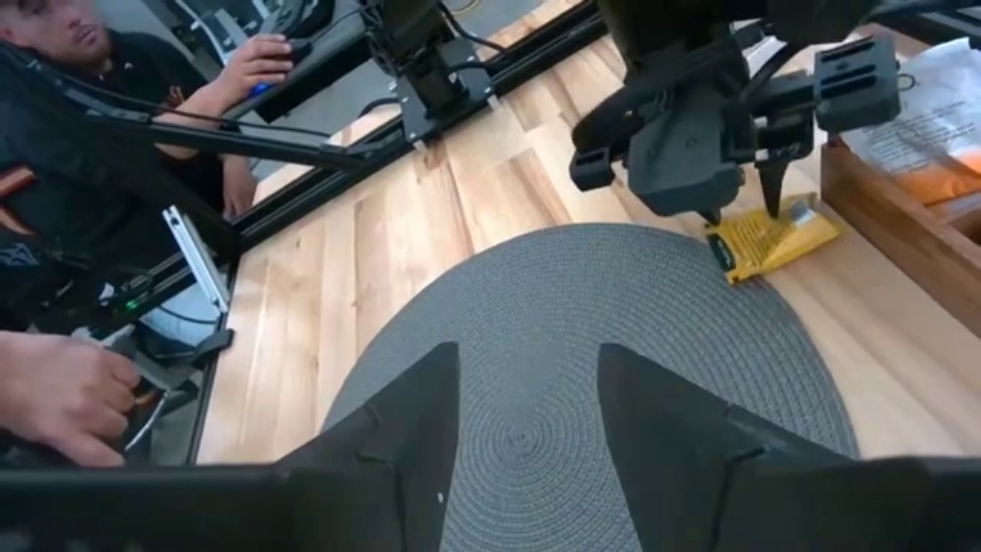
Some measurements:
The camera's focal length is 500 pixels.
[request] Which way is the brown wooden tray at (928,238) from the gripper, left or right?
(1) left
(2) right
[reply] 2
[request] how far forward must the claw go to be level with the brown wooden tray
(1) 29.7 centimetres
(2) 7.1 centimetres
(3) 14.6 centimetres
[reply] 3
